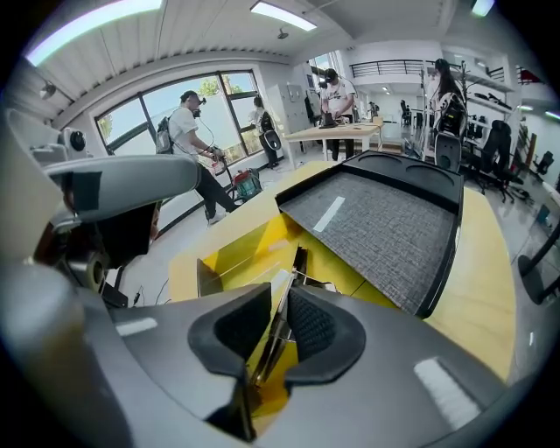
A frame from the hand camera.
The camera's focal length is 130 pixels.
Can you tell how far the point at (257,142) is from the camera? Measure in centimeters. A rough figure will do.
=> Maybe 818 centimeters.
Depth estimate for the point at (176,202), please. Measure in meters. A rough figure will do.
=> 5.80 meters from the camera.
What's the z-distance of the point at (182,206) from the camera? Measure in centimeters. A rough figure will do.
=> Its depth is about 604 centimeters.
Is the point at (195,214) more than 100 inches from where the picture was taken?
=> Yes
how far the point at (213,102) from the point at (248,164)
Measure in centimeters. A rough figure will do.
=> That's roughly 431 centimeters.
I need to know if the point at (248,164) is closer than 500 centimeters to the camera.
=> No
